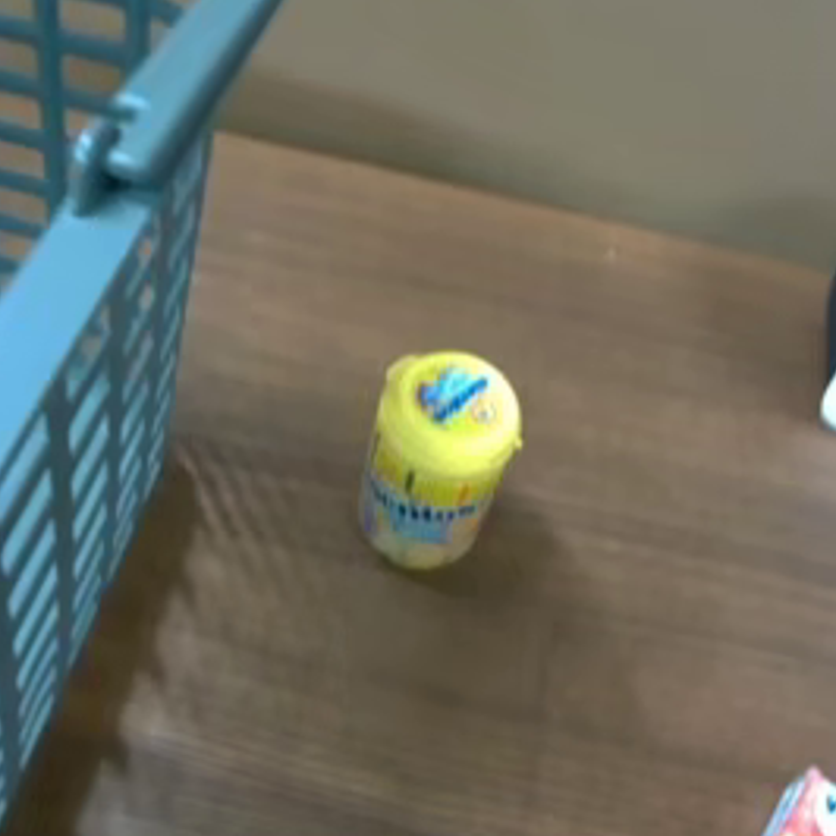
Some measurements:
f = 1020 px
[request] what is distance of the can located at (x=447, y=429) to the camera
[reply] Around 39.4 cm.
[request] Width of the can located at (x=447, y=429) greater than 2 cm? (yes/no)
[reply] yes
